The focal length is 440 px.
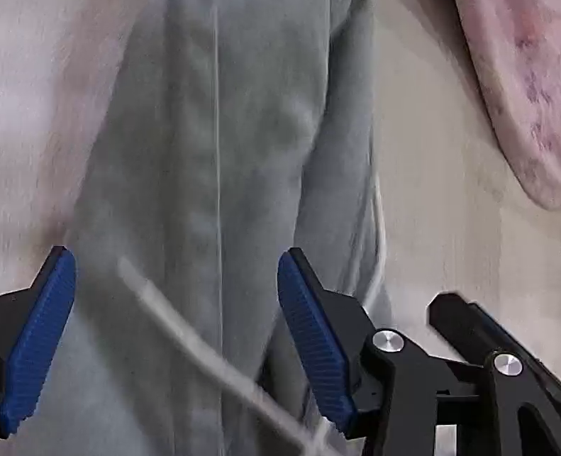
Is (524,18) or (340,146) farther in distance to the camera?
(524,18)

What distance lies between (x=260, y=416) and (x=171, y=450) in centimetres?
4.4

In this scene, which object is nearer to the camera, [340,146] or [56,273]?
[56,273]

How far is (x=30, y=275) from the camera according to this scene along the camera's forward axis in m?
0.158

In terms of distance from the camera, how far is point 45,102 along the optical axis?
0.163 m

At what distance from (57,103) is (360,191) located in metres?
0.172

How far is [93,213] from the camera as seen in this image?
0.170m

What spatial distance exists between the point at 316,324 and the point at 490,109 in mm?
346

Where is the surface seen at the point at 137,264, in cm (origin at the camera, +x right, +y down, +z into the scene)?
(-5.9, 1.6, 17.3)

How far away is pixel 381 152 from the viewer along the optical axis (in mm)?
269

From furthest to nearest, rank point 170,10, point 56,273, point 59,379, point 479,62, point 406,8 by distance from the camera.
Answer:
1. point 479,62
2. point 406,8
3. point 170,10
4. point 59,379
5. point 56,273

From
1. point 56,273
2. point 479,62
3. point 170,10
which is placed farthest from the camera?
point 479,62

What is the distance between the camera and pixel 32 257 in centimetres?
15.8

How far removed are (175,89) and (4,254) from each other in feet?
0.338

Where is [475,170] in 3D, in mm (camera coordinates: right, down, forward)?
(165, -39, 336)

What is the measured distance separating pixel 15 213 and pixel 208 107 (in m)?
0.095

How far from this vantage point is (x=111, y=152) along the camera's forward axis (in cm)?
17.5

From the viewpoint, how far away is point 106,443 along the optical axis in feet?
0.542

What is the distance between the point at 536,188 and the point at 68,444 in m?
0.451

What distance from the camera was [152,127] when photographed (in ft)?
0.581

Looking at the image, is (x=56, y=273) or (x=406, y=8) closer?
(x=56, y=273)

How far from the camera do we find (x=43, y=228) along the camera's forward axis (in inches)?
6.36

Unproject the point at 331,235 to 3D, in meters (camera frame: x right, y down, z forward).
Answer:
(0.028, 0.004, 0.239)
